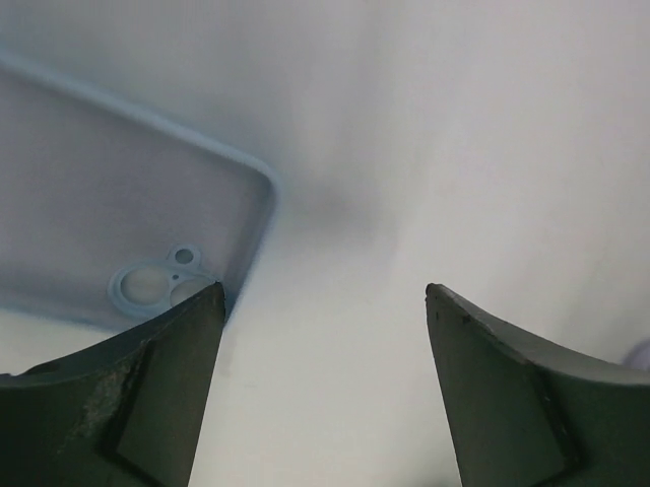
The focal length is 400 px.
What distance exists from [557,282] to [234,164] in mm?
187

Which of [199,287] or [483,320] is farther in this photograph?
[199,287]

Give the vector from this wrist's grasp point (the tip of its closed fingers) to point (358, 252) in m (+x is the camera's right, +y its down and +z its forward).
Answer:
(0.014, -0.015, 0.020)

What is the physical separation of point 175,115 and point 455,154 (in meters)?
0.11

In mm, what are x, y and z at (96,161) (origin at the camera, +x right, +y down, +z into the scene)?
(-73, -27, 124)

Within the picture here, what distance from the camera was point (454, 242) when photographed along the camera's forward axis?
7.28 inches

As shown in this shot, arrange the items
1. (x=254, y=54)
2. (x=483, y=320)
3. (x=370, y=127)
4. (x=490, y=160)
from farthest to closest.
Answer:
(x=490, y=160), (x=370, y=127), (x=254, y=54), (x=483, y=320)

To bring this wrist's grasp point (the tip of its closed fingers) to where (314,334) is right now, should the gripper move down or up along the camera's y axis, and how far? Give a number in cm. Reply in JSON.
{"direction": "down", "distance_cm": 2.2}

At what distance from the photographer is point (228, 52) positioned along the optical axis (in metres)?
0.12

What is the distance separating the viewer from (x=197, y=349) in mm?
118

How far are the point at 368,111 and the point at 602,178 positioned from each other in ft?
0.45

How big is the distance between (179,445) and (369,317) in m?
0.10

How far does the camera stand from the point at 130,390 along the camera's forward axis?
0.08 metres

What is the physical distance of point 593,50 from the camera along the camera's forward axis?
16.8 cm

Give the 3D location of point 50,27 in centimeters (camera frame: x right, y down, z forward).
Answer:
(-7.6, -6.0, 10.8)

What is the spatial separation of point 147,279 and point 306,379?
0.287ft

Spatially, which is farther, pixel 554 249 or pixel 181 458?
pixel 554 249

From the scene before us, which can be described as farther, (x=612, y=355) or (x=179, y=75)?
(x=612, y=355)

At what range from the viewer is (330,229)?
161 mm

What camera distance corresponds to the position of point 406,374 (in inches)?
8.25

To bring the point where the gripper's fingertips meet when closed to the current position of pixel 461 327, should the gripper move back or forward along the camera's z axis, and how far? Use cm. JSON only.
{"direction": "back", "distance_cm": 4.0}

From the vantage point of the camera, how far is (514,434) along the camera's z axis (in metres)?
0.08

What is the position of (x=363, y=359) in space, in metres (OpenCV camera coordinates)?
(0.017, 0.056, 0.195)

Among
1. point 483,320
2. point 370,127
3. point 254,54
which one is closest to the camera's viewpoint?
point 483,320

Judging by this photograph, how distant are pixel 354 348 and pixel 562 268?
12.5cm

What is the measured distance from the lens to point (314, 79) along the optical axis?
13.6 cm

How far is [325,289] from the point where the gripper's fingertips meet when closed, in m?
0.02
